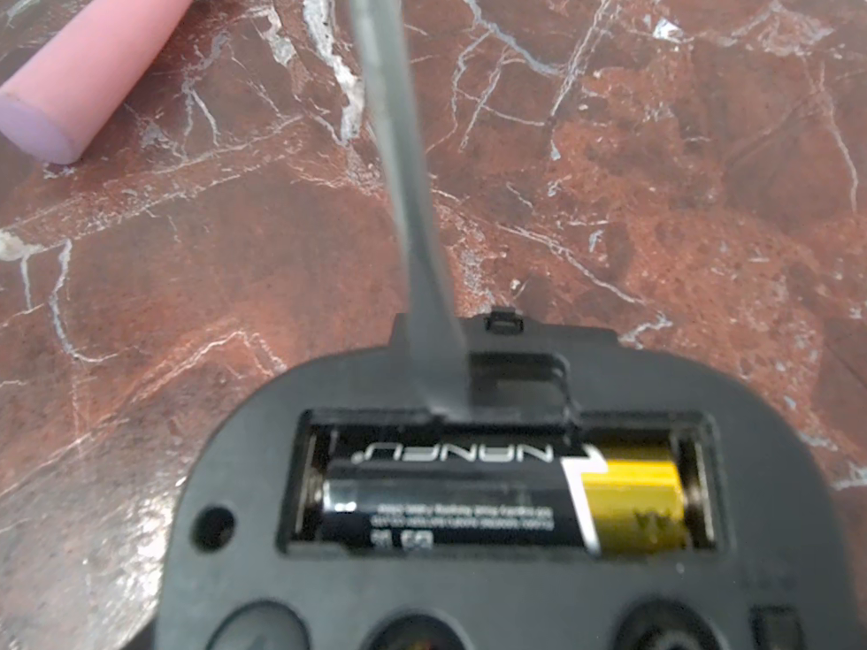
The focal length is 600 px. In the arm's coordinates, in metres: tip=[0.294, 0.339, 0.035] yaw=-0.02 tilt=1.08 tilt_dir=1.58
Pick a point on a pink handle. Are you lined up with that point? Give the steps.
Pink handle: at (109, 27)
Spot straight below the gripper: (508, 622)
Gap right in the picture ~ -0.130 m
Gap up in the picture ~ 0.154 m
Picture right, in the arm's axes = (cos(yaw), sin(yaw)) = (cos(-0.02), sin(-0.02)) = (1.000, -0.020)
Picture up, in the arm's axes = (-sin(yaw), cos(yaw)) = (0.020, 1.000)
Move = gap right * picture right + gap up * picture up = -0.130 * (1.000, -0.020) + 0.154 * (0.020, 1.000) = (-0.127, 0.157) m
Target = tip + move = (0.294, 0.339) + (-0.127, 0.157) = (0.167, 0.496) m
Distance to move = sqrt((-0.127)**2 + 0.157**2) = 0.202 m
Lined up (within 0.02 m)? 0.202 >= 0.02, so no
